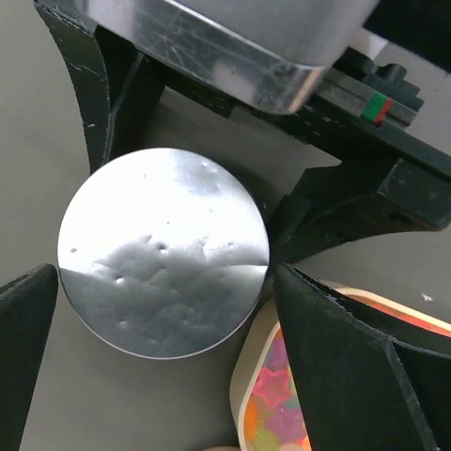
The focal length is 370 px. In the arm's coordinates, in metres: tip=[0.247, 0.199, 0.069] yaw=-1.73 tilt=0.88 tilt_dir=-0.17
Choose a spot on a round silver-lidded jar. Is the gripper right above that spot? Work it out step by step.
Round silver-lidded jar: at (164, 249)
Where the gripper would land: (164, 278)
Offset right in the image ≈ 0.000 m
Offset up in the image ≈ 0.012 m
Image right, in the arm's axes = (cos(yaw), sin(yaw)) = (cos(-1.73), sin(-1.73)) = (-0.159, -0.987)
Image up, in the arm's axes = (-sin(yaw), cos(yaw)) = (0.987, -0.159)
Move = offset right × image right + offset up × image up = 0.000 × (-0.159, -0.987) + 0.012 × (0.987, -0.159) = (0.012, -0.002) m
New position = tip + move = (0.247, 0.199) + (0.012, -0.002) = (0.259, 0.197) m
Length of the move = √(0.012² + (-0.002)²) = 0.012 m
Lined up (within 0.02 m)? 0.012 < 0.02, so yes
